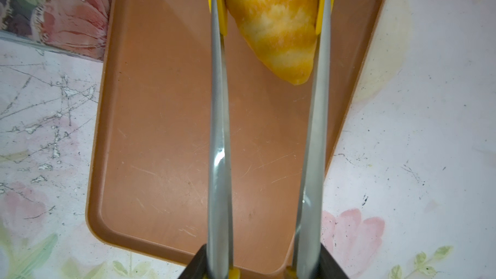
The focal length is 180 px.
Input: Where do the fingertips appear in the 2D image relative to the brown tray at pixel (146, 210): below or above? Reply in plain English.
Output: In the 2D image, the fingertips are below the brown tray at pixel (146, 210).
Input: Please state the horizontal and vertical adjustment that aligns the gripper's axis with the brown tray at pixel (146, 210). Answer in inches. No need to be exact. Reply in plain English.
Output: Shift 6 inches left and 3 inches down.
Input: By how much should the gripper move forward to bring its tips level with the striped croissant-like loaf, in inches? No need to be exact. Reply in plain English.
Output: Estimated 2 inches.
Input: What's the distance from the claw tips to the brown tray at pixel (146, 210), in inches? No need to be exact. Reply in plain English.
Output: It measures 8 inches.
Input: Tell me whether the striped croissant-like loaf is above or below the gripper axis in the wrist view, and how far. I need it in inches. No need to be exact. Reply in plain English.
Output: The striped croissant-like loaf is 4 inches up.
